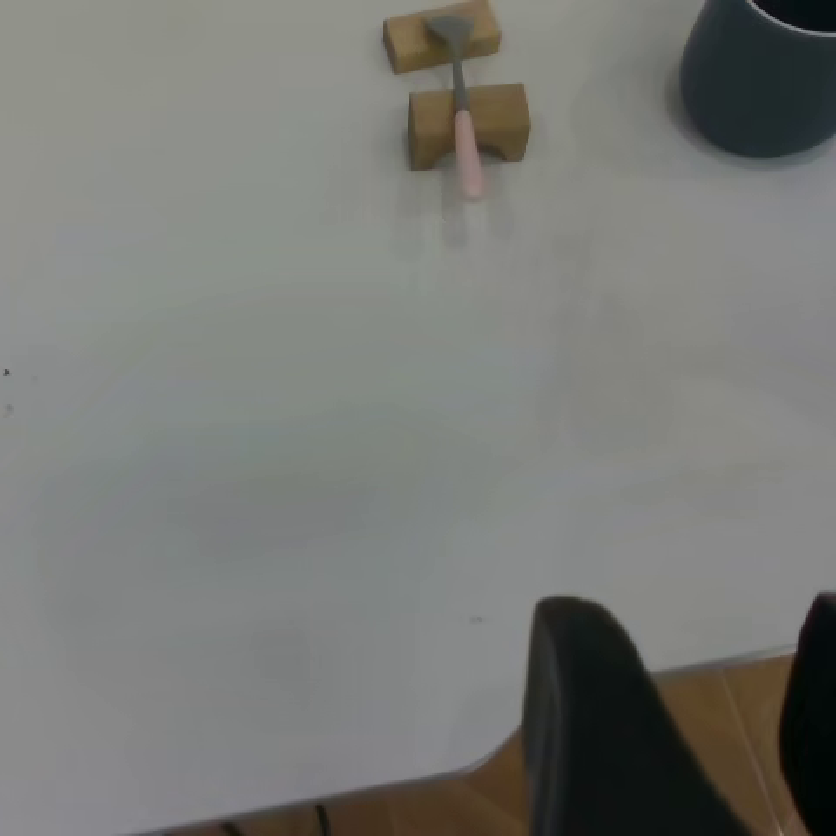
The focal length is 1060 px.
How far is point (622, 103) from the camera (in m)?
0.595
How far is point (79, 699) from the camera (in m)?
0.468
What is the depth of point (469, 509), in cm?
49.4
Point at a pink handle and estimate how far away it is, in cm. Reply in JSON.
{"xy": [471, 169], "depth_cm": 54.7}
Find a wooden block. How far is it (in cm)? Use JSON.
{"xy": [411, 47], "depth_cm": 60.6}
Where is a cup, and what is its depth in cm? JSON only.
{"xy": [760, 56], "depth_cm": 51.6}
